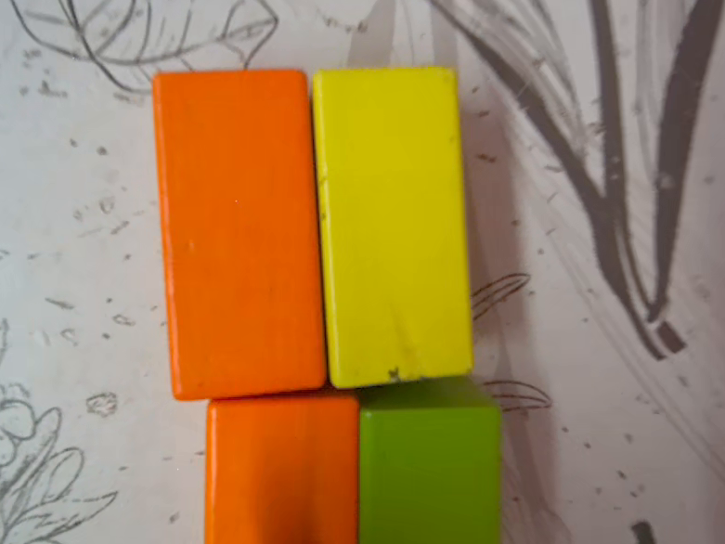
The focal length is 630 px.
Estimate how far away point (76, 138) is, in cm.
14.5
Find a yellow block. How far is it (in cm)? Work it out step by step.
Position in the image: (385, 113)
Edge pixels: (322, 230), (463, 221)
Span in pixels = √((463 - 322)² + (230 - 221)²) = 141 px
Real span ≈ 2.9 cm
Distance from the camera = focal length · real span / span in pixels = 630 · 2.9 / 141 = 13.0 cm
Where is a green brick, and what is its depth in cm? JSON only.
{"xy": [428, 426], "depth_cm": 12.8}
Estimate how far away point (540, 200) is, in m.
0.163
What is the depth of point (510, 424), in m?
0.162
